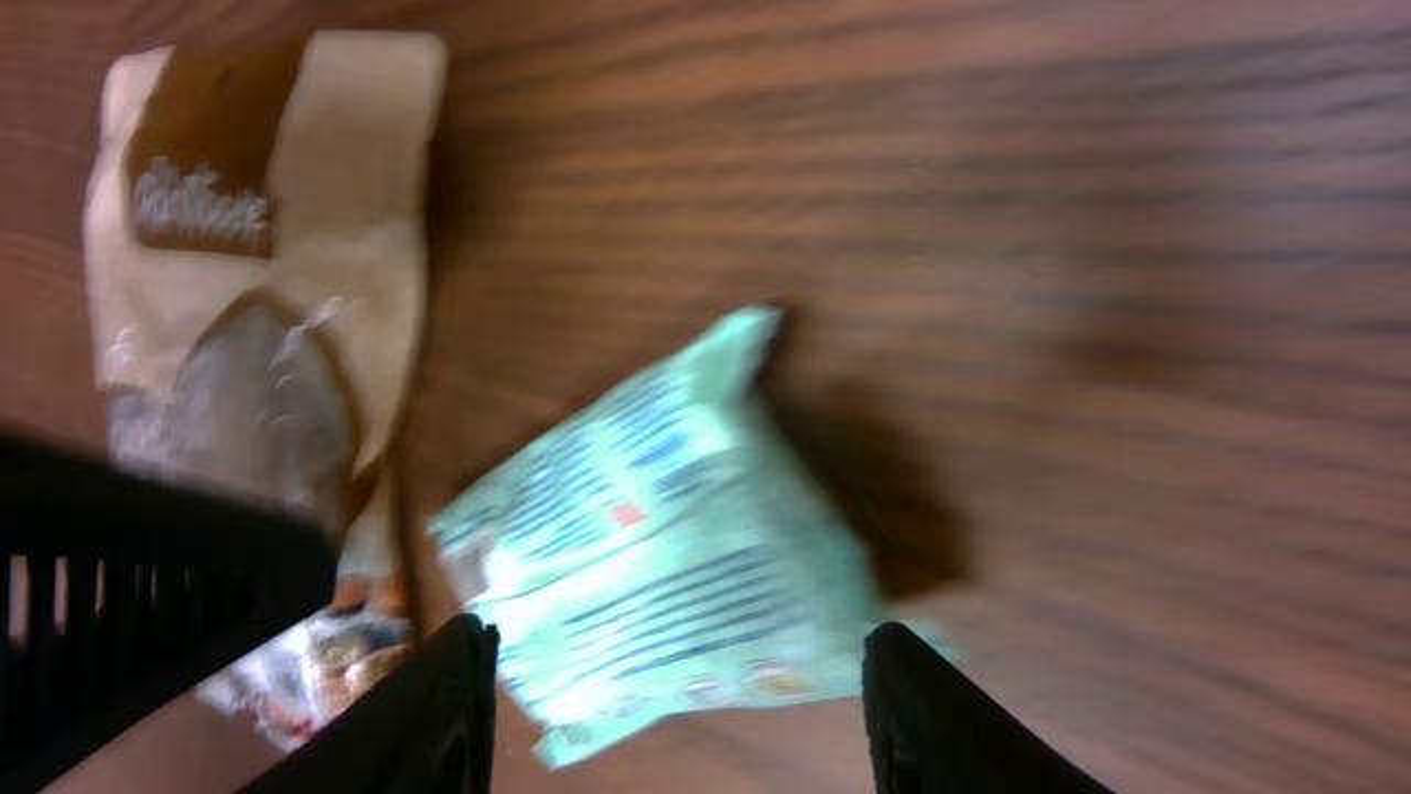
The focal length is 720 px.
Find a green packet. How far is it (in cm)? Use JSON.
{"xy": [653, 554], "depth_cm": 14.8}
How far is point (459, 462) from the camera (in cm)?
20.9
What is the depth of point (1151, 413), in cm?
12.3
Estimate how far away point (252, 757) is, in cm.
30.9
